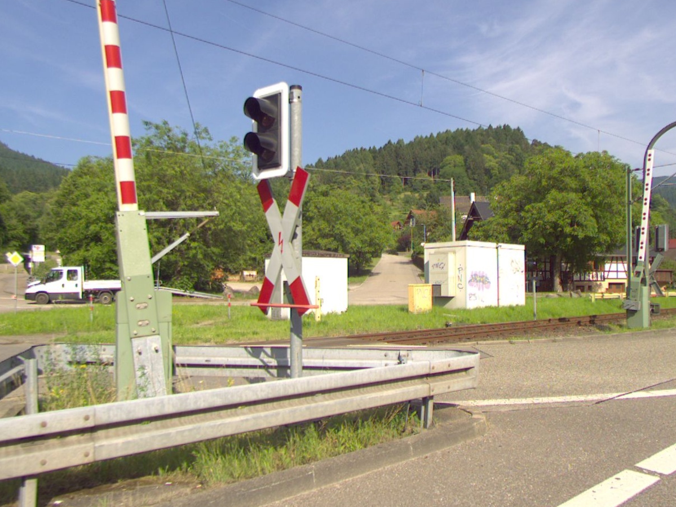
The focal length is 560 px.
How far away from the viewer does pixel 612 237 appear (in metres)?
43.6

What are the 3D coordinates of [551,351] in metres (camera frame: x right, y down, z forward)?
(4.12, 1.82, 10.78)

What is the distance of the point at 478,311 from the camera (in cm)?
2265

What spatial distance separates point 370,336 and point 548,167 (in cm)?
3564

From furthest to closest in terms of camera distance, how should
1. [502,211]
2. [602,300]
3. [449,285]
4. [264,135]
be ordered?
[502,211] > [602,300] > [449,285] > [264,135]

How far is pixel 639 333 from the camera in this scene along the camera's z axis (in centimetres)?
1428

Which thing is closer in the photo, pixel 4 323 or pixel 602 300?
pixel 4 323

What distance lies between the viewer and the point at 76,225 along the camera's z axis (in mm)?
50542

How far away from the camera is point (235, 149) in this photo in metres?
41.5

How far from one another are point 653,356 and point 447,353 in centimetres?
369

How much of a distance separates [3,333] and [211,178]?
2338cm

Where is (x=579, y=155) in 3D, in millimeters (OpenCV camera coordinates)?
(20176, -7824, 47069)

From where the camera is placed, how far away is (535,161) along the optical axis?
2026 inches

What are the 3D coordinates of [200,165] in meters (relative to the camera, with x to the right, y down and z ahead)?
(-9.72, -6.00, 39.69)

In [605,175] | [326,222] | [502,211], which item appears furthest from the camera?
[326,222]

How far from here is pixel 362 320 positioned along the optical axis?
60.2 feet

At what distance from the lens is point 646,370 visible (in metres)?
8.65

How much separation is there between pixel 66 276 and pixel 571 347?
29893mm

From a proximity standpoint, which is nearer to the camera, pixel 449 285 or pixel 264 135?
pixel 264 135

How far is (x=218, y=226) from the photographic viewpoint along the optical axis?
37066 millimetres

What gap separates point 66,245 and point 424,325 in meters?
46.6

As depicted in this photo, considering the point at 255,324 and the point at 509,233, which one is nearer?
the point at 255,324

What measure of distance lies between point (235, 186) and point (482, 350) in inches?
1230
